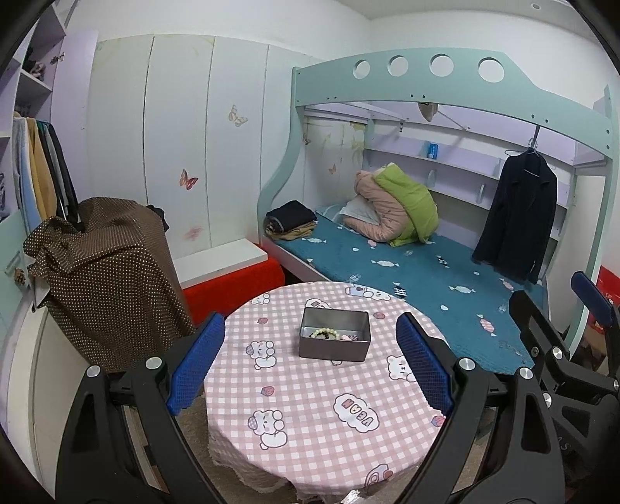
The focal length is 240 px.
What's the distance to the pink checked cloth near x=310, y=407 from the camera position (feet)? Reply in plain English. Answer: Roughly 1.2ft from the viewpoint.
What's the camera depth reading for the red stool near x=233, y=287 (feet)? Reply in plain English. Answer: 4.4ft.
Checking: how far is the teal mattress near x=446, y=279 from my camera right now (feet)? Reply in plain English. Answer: It's 4.0ft away.
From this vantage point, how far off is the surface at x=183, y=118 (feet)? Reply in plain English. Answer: I'd estimate 3.6ft.
